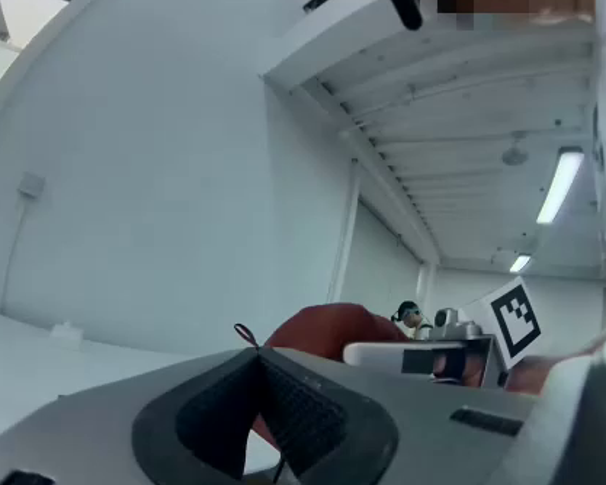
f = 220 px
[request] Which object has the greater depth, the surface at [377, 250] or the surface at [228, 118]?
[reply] the surface at [377, 250]
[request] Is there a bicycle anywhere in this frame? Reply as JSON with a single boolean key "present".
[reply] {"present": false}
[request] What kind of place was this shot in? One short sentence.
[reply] It's an indoor room with plain white walls and a white beamed ceiling lit by long tube lights.
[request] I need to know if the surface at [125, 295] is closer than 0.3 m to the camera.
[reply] no
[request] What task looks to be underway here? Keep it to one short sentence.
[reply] The gripper seems to be handling a reddish-brown item with a small dark loop, though the exact task isn't clear.
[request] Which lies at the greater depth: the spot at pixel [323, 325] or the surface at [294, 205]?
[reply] the surface at [294, 205]
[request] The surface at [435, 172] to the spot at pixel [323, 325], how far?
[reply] roughly 2.56 m
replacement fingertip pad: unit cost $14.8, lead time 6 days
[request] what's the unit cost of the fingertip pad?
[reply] $14.8 per pad
